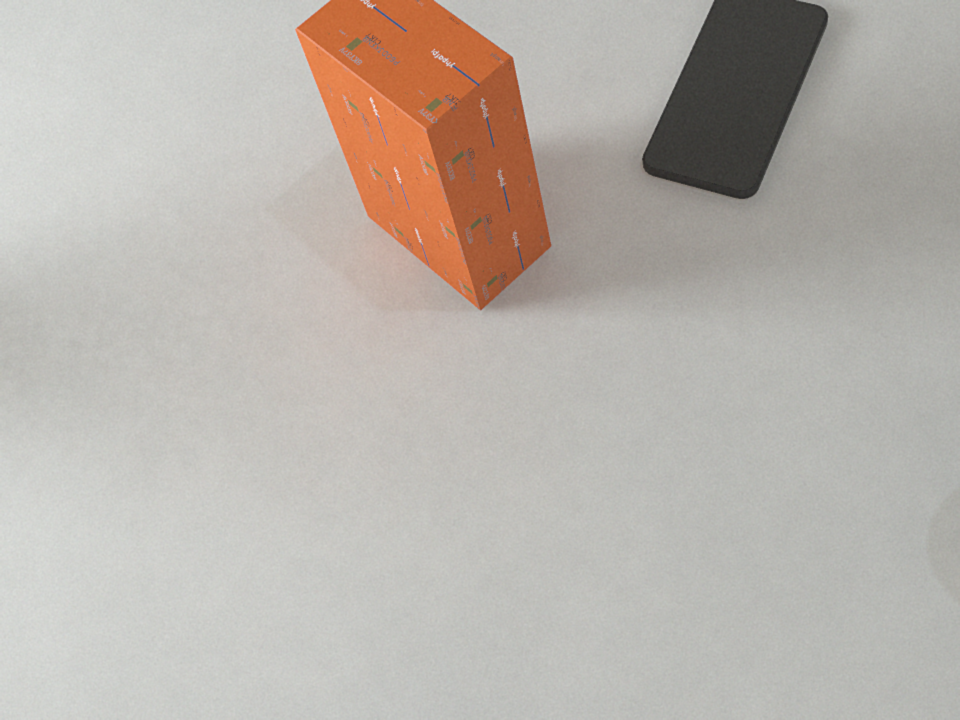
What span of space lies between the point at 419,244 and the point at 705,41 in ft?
0.785

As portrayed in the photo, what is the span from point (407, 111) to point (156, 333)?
270 mm

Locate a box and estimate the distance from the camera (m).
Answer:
[432,137], 0.764 m

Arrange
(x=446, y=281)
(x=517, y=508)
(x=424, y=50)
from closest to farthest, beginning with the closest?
(x=424, y=50) → (x=517, y=508) → (x=446, y=281)

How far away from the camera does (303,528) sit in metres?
0.863

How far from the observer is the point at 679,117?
3.121 ft

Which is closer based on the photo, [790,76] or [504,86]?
[504,86]

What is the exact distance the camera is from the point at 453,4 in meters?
1.037

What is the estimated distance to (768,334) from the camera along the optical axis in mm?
877

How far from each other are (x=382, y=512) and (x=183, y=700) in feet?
0.497

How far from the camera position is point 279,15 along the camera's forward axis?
1057 mm

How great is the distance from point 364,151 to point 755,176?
24.4 centimetres

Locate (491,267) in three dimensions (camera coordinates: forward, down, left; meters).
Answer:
(0.891, -0.055, -0.007)

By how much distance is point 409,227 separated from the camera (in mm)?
905

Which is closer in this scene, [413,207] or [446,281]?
[413,207]

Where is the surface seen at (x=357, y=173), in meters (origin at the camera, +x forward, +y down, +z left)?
(0.909, -0.114, 0.075)

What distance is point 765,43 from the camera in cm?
96.9

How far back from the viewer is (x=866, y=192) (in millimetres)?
913
